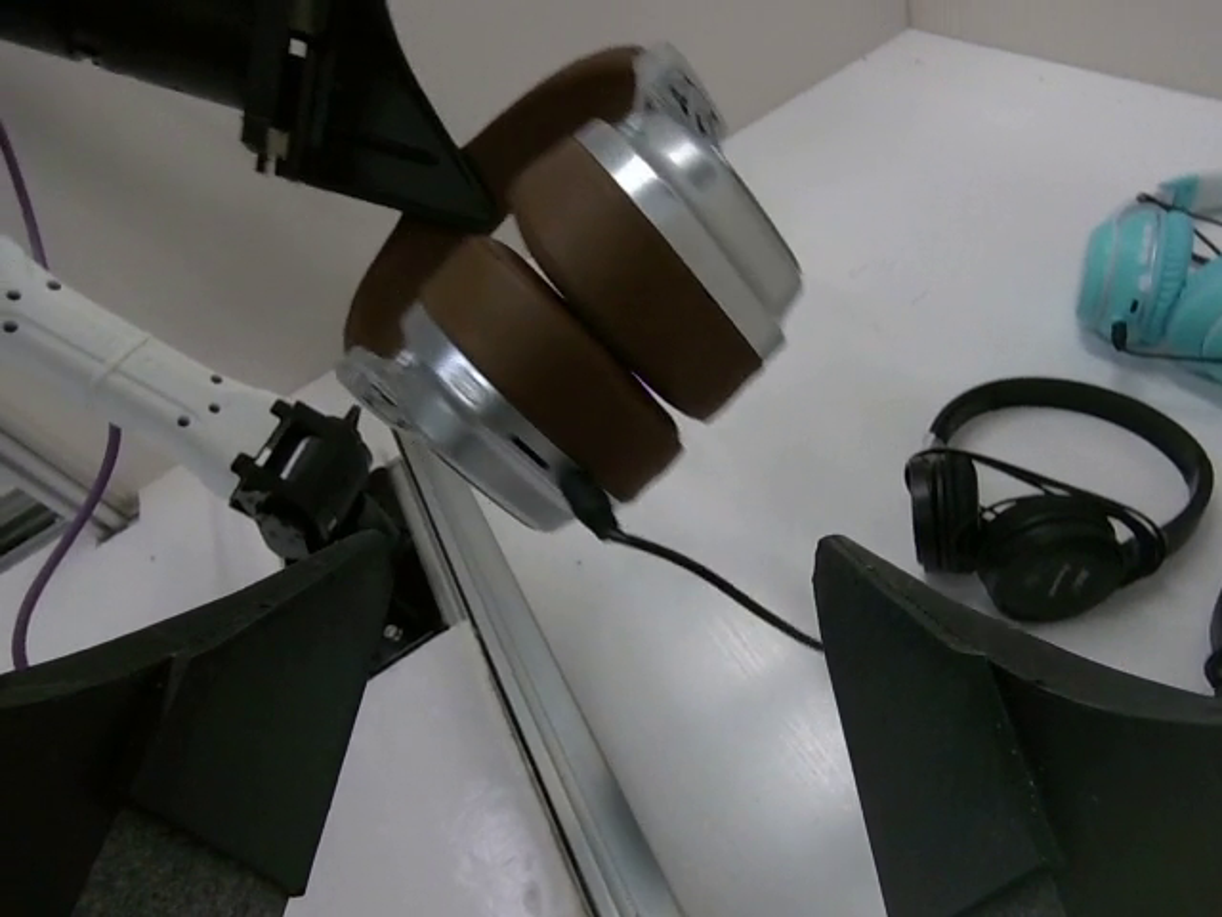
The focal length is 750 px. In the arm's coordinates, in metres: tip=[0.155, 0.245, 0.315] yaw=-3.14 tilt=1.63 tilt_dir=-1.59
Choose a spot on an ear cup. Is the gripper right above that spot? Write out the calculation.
Ear cup: at (493, 306)
Spot straight below the gripper: (824, 908)
Gap right in the image ≈ -0.023 m
Gap up in the image ≈ 0.064 m
Image right, in the arm's axes = (cos(yaw), sin(yaw)) = (cos(-3.14), sin(-3.14)) = (-1.000, -0.002)
Image up, in the arm's axes = (-sin(yaw), cos(yaw)) = (0.002, -1.000)
Move = gap right × image right + gap up × image up = -0.023 × (-1.000, -0.002) + 0.064 × (0.002, -1.000) = (0.023, -0.064) m
New position = tip + move = (0.155, 0.245) + (0.023, -0.064) = (0.178, 0.181) m
Distance to move = √(0.023² + (-0.064)²) = 0.068 m
Lined up (within 0.02 m)? 0.068 ≥ 0.02, so no
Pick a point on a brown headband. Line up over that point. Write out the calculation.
Brown headband: at (596, 86)
Spot straight below the gripper: (824, 908)
Gap right in the image ≈ -0.004 m
Gap up in the image ≈ 0.206 m
Image right, in the arm's axes = (cos(yaw), sin(yaw)) = (cos(-3.14), sin(-3.14)) = (-1.000, -0.002)
Image up, in the arm's axes = (-sin(yaw), cos(yaw)) = (0.002, -1.000)
Move = gap right × image right + gap up × image up = -0.004 × (-1.000, -0.002) + 0.206 × (0.002, -1.000) = (0.004, -0.206) m
New position = tip + move = (0.155, 0.245) + (0.004, -0.206) = (0.159, 0.039) m
Distance to move = √(0.004² + (-0.206)²) = 0.206 m
Already lined up (within 0.02 m)? 0.206 ≥ 0.02, so no
